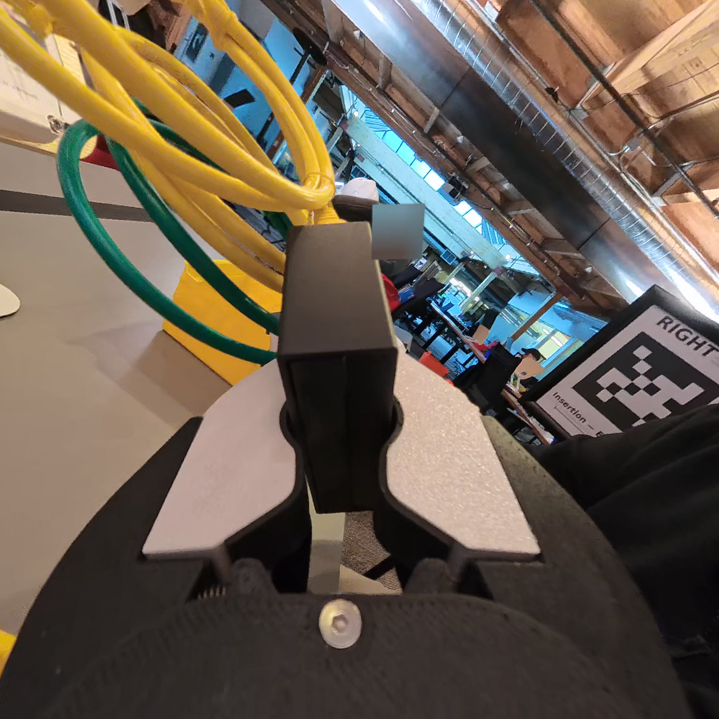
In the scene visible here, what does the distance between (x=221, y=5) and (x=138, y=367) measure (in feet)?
1.168

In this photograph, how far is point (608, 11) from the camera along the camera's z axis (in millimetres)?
3118

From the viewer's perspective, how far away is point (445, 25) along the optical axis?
333.3cm

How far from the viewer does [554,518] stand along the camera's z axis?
67 millimetres

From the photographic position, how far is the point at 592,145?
3570 millimetres

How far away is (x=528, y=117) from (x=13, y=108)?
4.297m

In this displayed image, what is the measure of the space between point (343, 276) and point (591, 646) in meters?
0.084

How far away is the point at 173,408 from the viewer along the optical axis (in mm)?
374

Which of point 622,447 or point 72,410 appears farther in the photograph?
point 622,447

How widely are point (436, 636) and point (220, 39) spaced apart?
18.5 cm

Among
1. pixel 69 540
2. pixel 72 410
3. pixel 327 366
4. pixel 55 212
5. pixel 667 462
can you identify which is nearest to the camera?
pixel 327 366

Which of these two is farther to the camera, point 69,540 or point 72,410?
point 72,410

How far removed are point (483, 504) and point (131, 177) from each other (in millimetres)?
131

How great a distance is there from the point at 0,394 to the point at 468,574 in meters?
0.364

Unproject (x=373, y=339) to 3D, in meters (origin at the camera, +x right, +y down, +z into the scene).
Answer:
(0.003, -0.004, 0.077)

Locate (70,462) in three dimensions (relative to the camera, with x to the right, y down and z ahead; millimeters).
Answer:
(-226, 82, 257)

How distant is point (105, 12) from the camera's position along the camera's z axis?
94.64 inches

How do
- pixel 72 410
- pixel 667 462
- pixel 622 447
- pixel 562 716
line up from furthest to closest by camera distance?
pixel 622 447 → pixel 667 462 → pixel 72 410 → pixel 562 716

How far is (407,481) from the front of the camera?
0.242 feet

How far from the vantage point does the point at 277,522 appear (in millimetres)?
66

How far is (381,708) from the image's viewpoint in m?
0.039

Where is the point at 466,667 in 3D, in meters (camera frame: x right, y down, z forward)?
(0.014, 0.040, 0.043)
